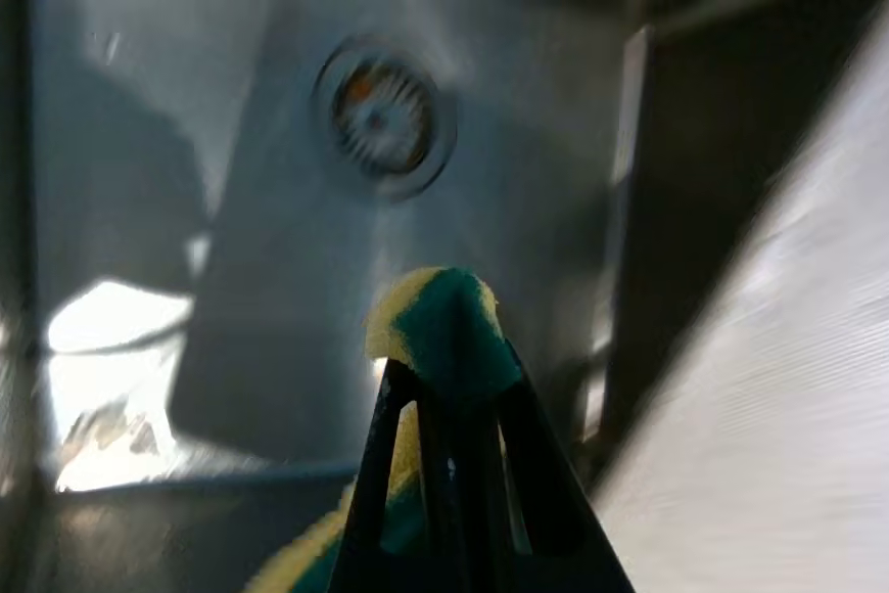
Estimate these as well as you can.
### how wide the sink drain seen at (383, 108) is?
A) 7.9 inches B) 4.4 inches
B)

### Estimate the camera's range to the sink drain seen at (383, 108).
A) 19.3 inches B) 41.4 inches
A)

